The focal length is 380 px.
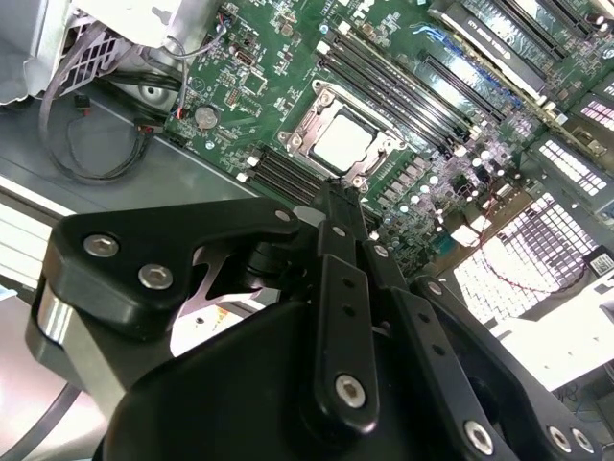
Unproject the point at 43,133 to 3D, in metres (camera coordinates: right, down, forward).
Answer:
(-0.168, -0.061, 0.240)

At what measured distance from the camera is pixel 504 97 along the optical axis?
0.319m

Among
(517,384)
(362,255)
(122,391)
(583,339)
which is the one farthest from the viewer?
(583,339)

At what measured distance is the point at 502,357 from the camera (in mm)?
97

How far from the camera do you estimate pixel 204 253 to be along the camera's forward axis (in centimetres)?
9.2

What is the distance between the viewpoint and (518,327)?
0.281m

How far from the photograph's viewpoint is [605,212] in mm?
253

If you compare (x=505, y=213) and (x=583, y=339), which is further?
(x=583, y=339)

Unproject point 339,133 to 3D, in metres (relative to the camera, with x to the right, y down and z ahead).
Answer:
(0.029, -0.084, 0.336)

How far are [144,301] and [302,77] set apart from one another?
0.288 meters

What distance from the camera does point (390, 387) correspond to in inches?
3.06

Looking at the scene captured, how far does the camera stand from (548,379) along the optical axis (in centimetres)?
57.5

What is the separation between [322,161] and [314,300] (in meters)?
0.282

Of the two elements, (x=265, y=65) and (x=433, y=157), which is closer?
(x=265, y=65)

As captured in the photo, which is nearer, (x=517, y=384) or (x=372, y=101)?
(x=517, y=384)

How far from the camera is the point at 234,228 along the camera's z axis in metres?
0.099

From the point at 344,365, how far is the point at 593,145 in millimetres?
294

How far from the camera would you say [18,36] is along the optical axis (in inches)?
9.20

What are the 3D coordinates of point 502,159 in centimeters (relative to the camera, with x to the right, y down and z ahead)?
(18.2, -6.4, 35.1)

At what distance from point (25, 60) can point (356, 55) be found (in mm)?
229

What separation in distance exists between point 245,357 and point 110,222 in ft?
0.133

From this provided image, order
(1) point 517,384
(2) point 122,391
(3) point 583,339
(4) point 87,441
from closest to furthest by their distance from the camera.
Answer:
(2) point 122,391, (1) point 517,384, (4) point 87,441, (3) point 583,339

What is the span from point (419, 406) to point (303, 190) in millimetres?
315
